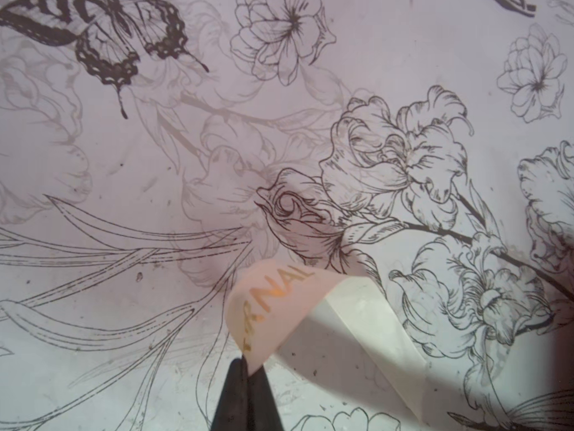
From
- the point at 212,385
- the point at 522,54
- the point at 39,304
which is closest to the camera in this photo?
the point at 39,304

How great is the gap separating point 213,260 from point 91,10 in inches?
4.84

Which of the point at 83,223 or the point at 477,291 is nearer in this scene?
the point at 83,223

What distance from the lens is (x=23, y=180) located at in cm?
10.6

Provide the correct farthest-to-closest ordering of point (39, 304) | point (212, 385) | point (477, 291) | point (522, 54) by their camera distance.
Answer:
point (522, 54) → point (477, 291) → point (212, 385) → point (39, 304)

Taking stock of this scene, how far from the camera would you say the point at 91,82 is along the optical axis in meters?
0.117

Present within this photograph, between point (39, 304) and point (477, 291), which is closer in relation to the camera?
point (39, 304)

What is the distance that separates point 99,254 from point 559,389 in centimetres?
28.0

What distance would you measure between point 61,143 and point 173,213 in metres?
0.056

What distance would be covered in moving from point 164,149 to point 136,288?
0.062 metres

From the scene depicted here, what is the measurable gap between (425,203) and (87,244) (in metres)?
0.180

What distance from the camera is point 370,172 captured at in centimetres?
16.6

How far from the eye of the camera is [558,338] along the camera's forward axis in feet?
0.676

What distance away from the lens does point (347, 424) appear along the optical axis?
15.2 cm

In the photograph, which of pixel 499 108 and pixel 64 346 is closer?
pixel 64 346

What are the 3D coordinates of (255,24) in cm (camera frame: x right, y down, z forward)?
(-1.8, -9.4, 14.7)

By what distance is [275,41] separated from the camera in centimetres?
15.0

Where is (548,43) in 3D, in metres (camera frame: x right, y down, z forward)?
(0.175, -0.109, 0.220)

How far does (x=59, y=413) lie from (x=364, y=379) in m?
0.145

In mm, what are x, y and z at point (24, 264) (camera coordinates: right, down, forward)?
(-111, 19, 104)

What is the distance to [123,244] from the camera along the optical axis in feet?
0.389

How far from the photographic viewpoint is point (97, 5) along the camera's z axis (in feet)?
0.393

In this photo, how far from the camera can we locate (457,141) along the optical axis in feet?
0.618
